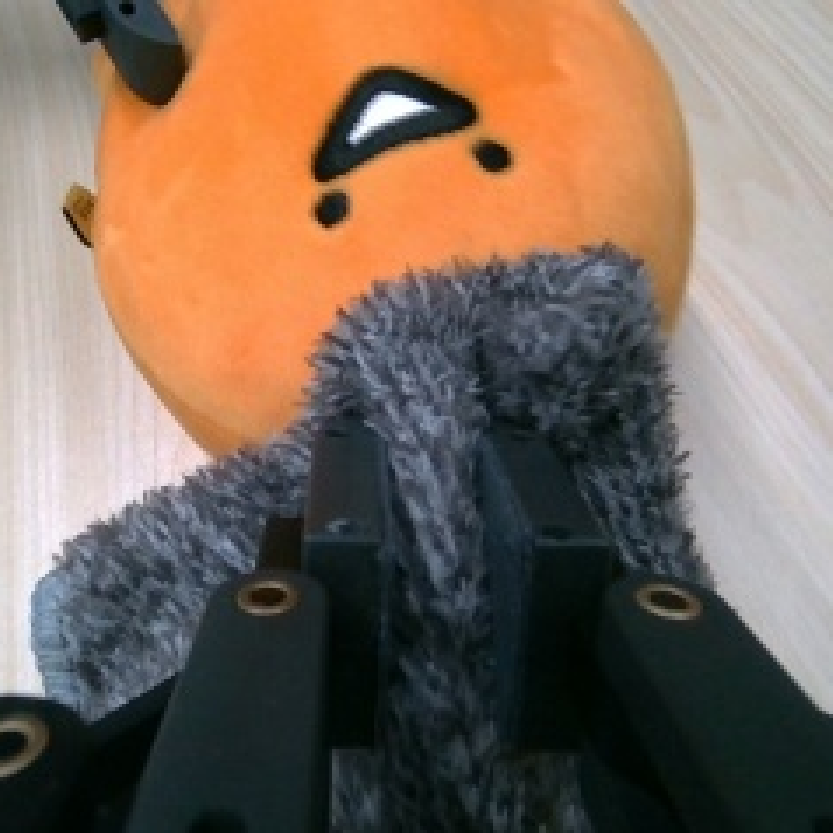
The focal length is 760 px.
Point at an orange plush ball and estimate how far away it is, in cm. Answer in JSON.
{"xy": [386, 138], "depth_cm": 13.7}
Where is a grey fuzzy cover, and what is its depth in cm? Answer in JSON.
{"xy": [519, 341], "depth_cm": 8.9}
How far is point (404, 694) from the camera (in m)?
0.08
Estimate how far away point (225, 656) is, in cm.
6.2
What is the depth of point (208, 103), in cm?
14.6
